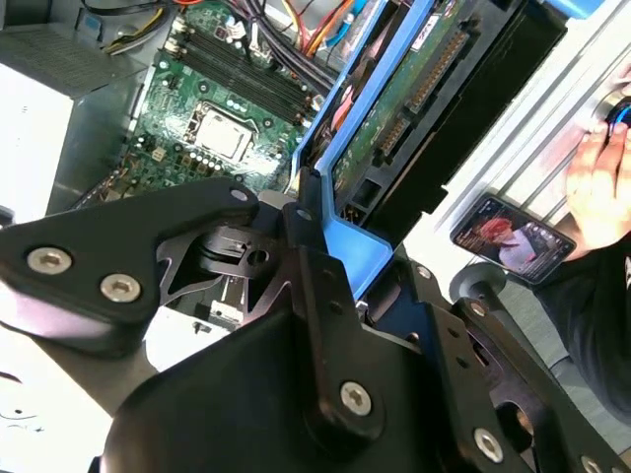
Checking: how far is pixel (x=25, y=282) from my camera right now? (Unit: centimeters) I'd estimate 6.1 centimeters.
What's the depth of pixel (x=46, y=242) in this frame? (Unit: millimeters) Pixel (x=46, y=242) sits about 68 millimeters away.
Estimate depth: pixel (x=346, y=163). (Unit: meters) The depth is 0.149 meters.
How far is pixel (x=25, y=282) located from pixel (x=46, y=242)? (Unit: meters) Around 0.010 meters.
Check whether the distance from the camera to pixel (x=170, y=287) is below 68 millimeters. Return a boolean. False
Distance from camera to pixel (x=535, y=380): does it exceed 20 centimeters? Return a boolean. False
